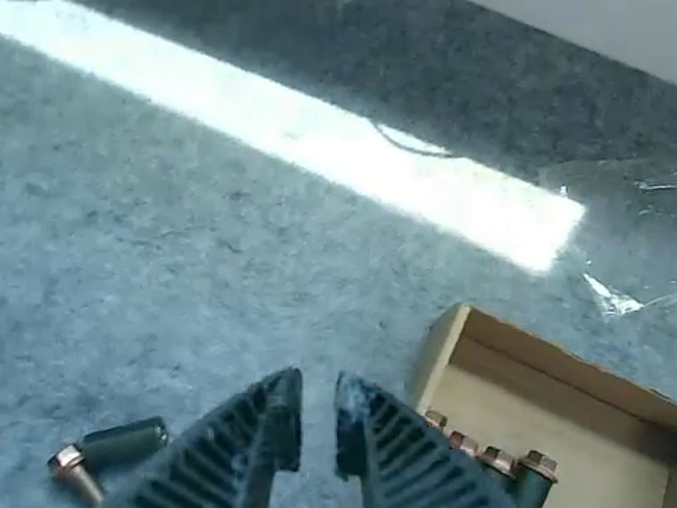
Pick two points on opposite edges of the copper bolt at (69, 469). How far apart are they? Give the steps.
True size ≈ 2.7 cm
Edges: (58, 450), (88, 501)
Size in the image = √((88 - 58)² + (501 - 450)²) = 59 px
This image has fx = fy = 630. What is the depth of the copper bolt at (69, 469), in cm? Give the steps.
Depth = focal length × true size / size in the image = 630 × 2.7 / 59 = 28.8 cm
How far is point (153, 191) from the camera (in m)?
0.336
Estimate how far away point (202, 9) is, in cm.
36.8
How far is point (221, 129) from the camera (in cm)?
35.0
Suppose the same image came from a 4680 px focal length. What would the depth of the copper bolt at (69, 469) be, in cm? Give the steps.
Depth = focal length × true size / size in the image = 4680 × 2.7 / 59 = 214.2 cm
